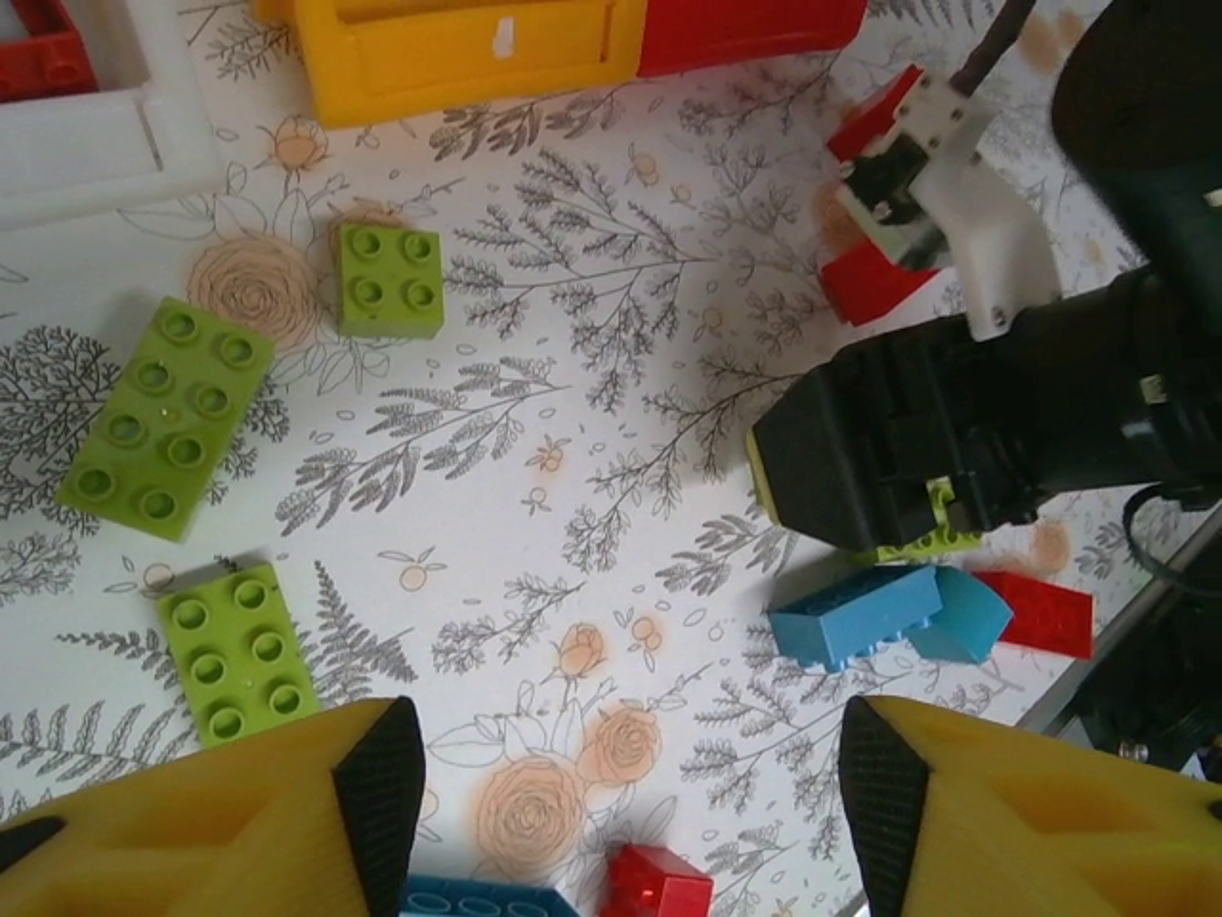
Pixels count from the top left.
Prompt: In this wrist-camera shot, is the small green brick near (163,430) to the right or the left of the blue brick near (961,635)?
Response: left

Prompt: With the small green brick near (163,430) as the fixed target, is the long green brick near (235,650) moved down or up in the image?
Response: up

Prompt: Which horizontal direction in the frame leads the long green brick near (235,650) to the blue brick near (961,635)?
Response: right

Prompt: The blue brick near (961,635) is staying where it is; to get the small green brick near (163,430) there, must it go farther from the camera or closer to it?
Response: farther

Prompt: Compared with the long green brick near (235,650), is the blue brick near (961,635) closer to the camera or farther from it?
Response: farther

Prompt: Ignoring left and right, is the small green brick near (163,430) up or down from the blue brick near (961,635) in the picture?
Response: up

